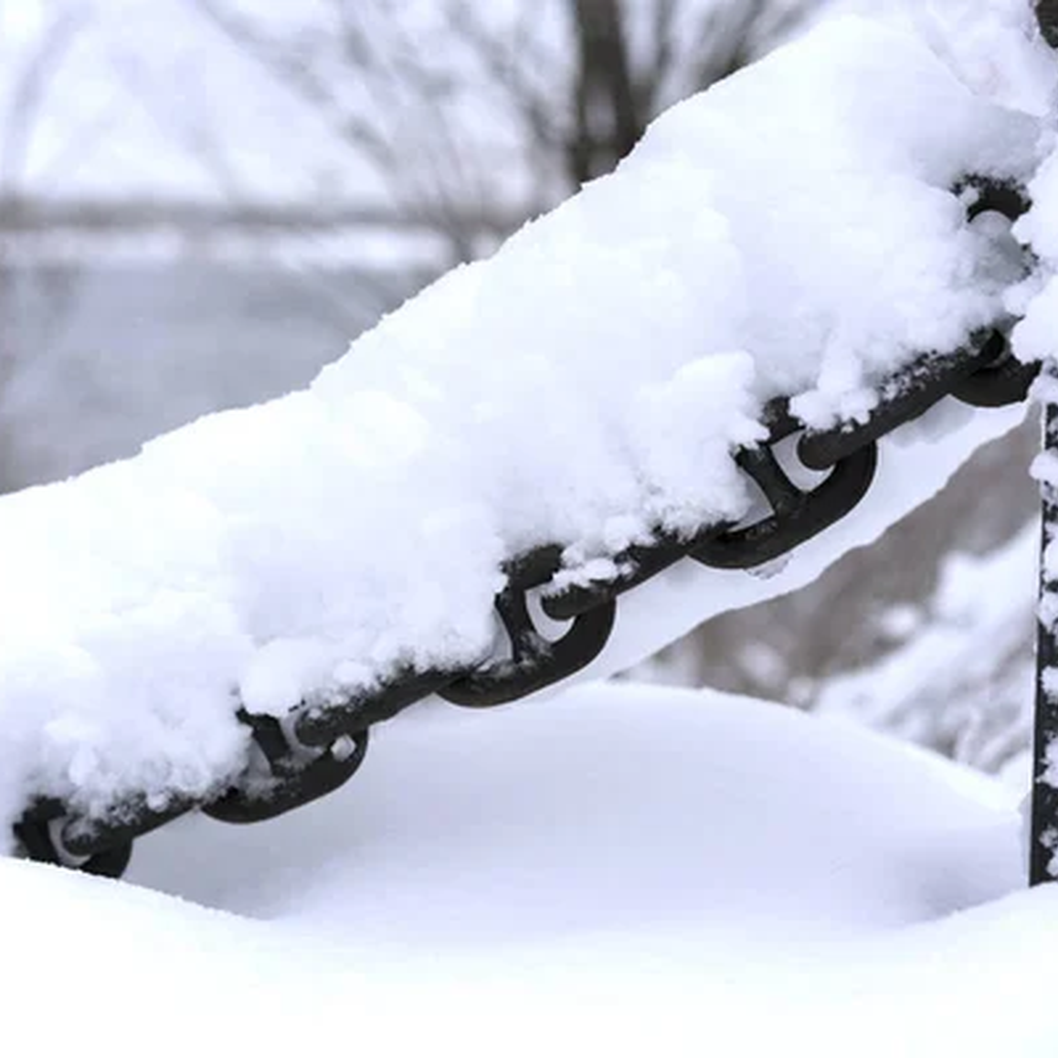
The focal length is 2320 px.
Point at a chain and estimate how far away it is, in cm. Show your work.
Location: (588, 612)
Edge pixels: (33, 858), (1009, 350)
Size in pixels = √((1009 − 33)² + (858 − 350)²) = 1100 px
Physical size ≈ 68.0 cm
Depth = focal length × physical size / size in pixels = 2320 × 68.0 / 1100 = 143.4 cm
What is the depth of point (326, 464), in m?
1.476
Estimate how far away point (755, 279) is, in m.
1.410
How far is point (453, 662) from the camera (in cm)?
142.7
